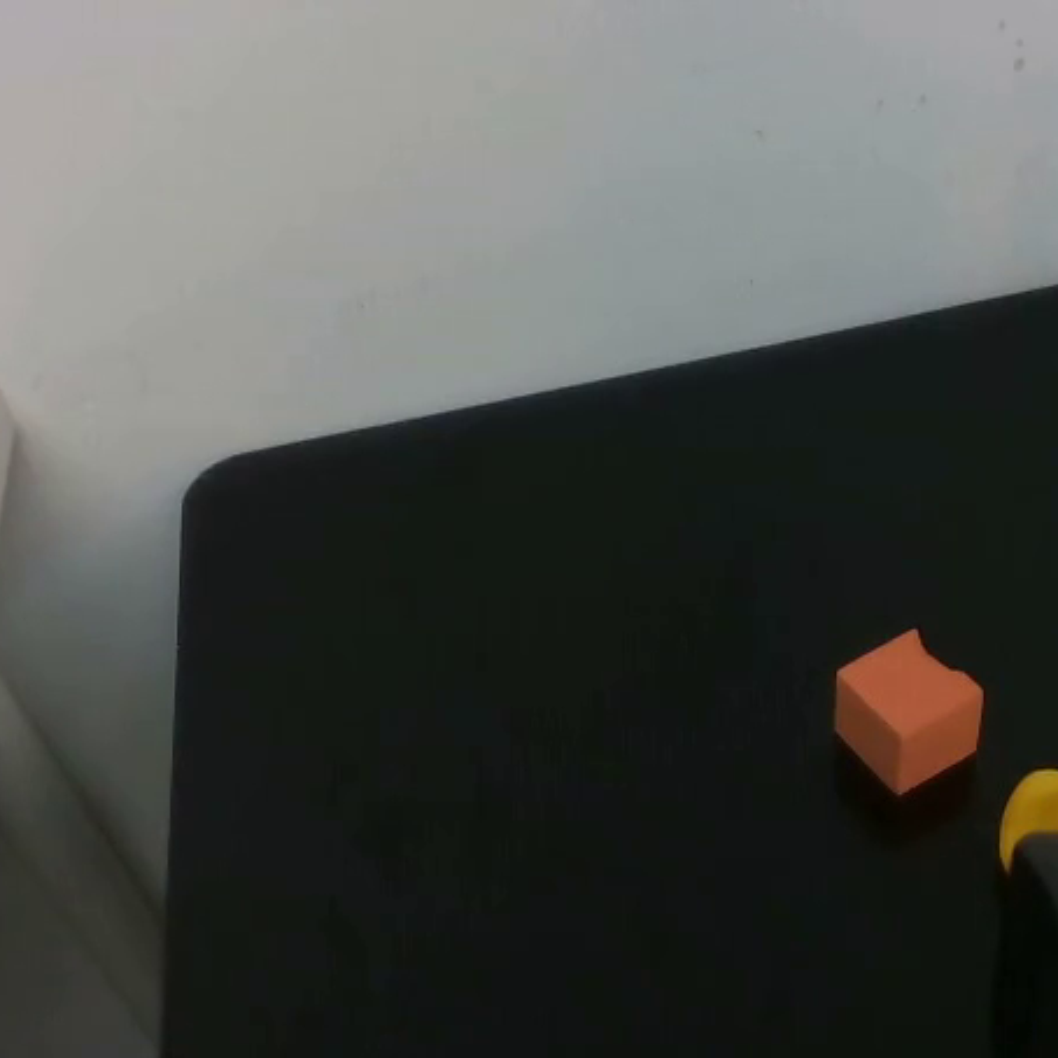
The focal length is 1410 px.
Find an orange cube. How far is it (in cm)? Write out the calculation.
Location: (905, 709)
Endpoints: (857, 661), (958, 761)
Span in the image = sqrt((958 - 857)^2 + (761 - 661)^2) = 142 px
Real span: about 5.3 cm
Depth = focal length * real span / span in the image = 1410 * 5.3 / 142 = 52.6 cm
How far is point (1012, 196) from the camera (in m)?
0.716
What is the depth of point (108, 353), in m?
0.692
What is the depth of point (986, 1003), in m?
0.471
